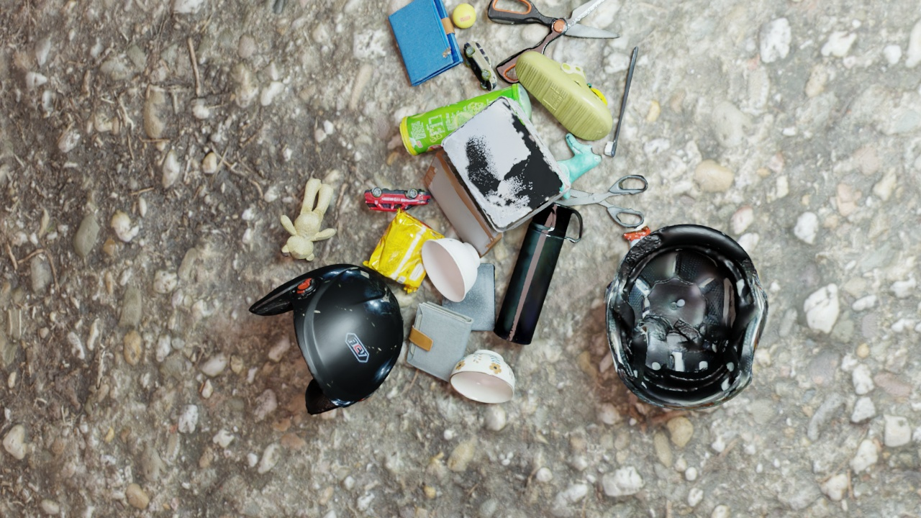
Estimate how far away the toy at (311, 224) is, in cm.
123.6
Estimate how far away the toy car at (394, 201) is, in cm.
118.4
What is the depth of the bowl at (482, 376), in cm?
114.6
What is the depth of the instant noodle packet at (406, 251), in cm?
117.9
